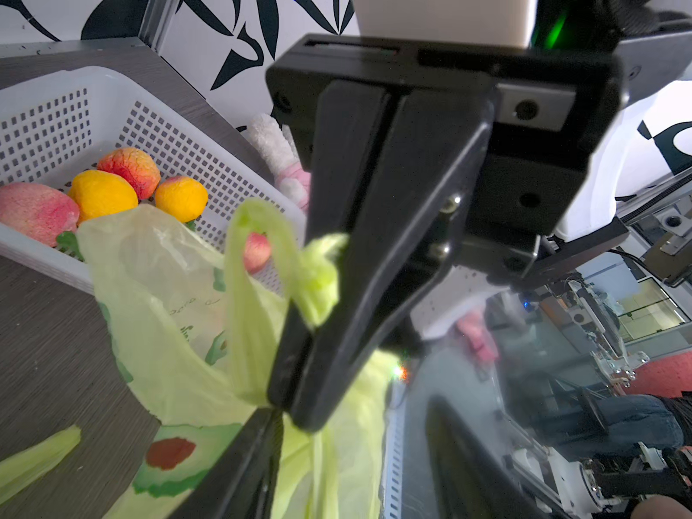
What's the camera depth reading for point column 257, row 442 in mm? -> Maybe 71 mm.
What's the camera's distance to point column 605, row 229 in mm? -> The camera is 296 mm from point column 605, row 229.
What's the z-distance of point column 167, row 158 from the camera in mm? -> Looks like 440 mm.
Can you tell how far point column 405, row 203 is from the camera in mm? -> It's about 62 mm away.
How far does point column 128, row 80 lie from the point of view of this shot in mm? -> Estimated at 387 mm.
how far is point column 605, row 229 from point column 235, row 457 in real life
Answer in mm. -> About 379 mm, straight-line.
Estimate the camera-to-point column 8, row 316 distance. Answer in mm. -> 285 mm or so.
